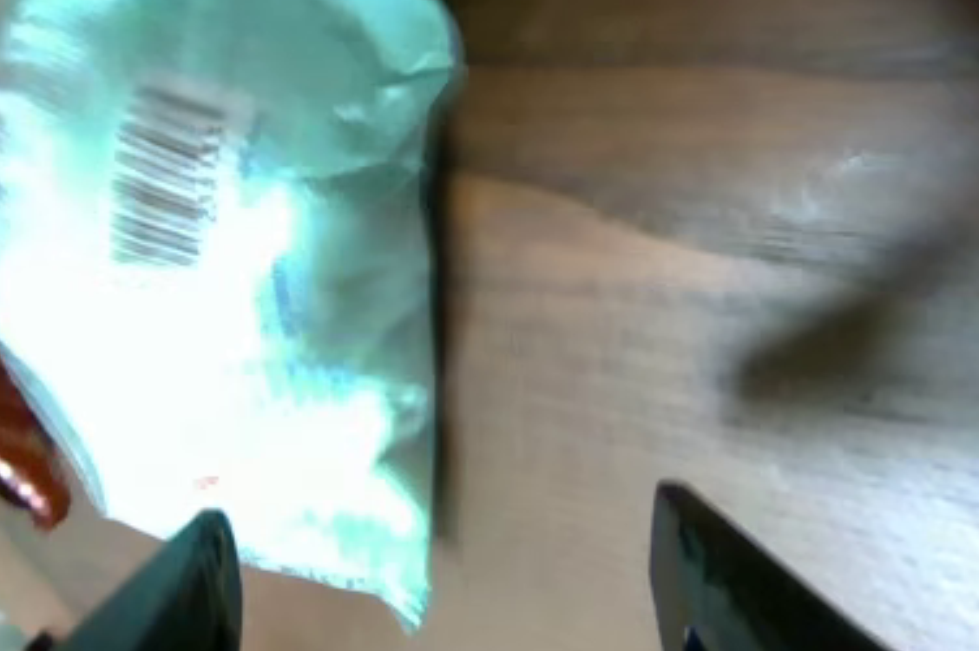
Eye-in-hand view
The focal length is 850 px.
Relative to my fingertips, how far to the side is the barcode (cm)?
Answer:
Left: 2.5 cm
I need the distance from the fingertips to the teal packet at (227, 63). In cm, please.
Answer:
5.8 cm
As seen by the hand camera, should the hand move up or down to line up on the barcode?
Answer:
Up
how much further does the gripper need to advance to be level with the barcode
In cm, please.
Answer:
1.2 cm
